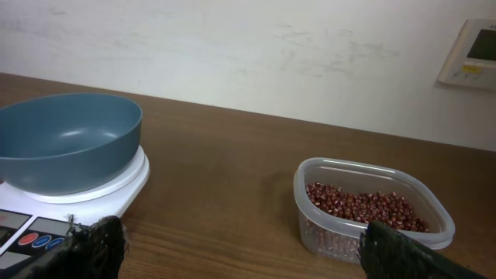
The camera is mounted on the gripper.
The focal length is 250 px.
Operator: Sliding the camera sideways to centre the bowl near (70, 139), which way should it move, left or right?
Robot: Left.
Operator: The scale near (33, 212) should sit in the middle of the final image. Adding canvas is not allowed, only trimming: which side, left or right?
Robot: Right.
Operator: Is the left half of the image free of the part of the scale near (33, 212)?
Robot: No.
